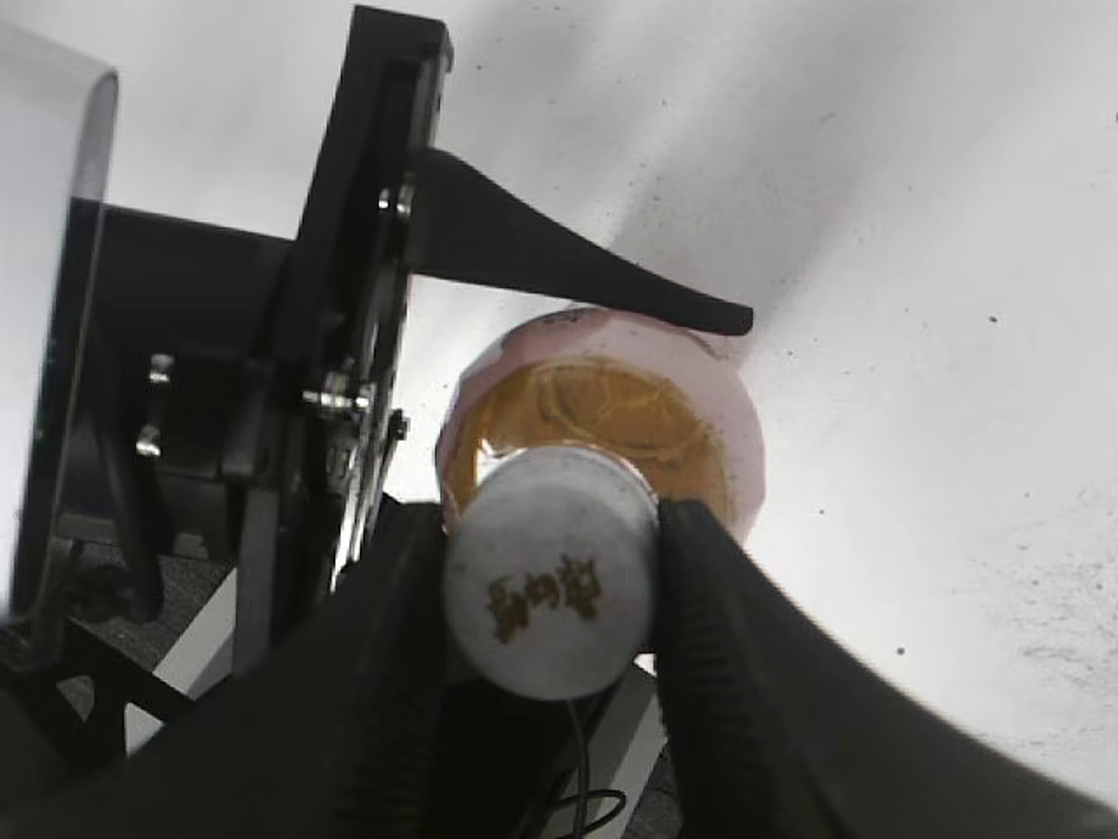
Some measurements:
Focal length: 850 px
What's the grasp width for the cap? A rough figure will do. 26 mm
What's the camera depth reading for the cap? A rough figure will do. 106 mm
